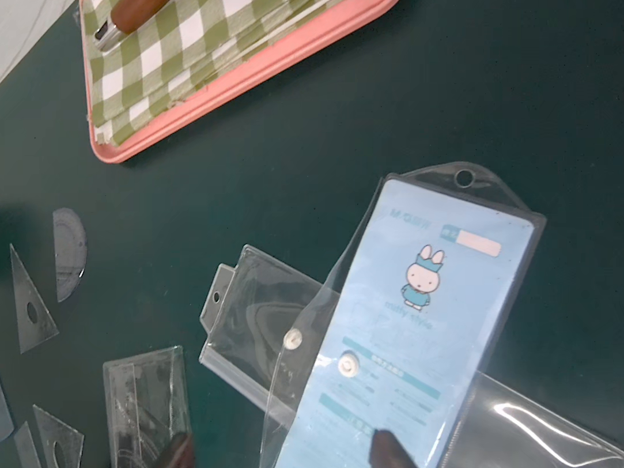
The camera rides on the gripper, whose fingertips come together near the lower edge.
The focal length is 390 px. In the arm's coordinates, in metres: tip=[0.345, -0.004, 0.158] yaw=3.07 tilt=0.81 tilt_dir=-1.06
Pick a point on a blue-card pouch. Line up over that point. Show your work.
Blue-card pouch: pixel (398, 353)
Where the gripper would land: (404, 378)
Offset right in the picture ≈ -0.003 m
Offset up in the picture ≈ 0.013 m
Picture right, in the arm's axes = (cos(yaw), sin(yaw)) = (cos(3.07), sin(3.07)) = (-0.997, 0.072)
Picture up, in the arm's axes = (-sin(yaw), cos(yaw)) = (-0.072, -0.997)
Move = offset right × picture right + offset up × picture up = -0.003 × (-0.997, 0.072) + 0.013 × (-0.072, -0.997) = (0.002, -0.013) m
Target = tip + move = (0.345, -0.004) + (0.002, -0.013) = (0.347, -0.017) m
Distance to move = √(0.002² + (-0.013)²) = 0.013 m
Lined up to begin with (within 0.02 m)? 0.013 < 0.02, so yes
